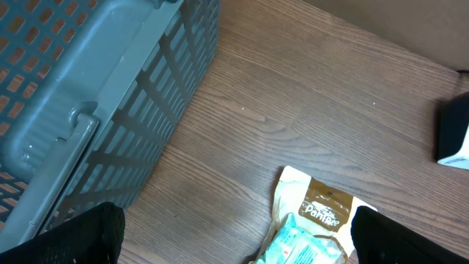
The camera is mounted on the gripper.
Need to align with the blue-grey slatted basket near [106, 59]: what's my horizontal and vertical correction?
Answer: Move 229 millimetres left and 4 millimetres up.
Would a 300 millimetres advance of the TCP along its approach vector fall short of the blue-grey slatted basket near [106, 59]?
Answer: yes
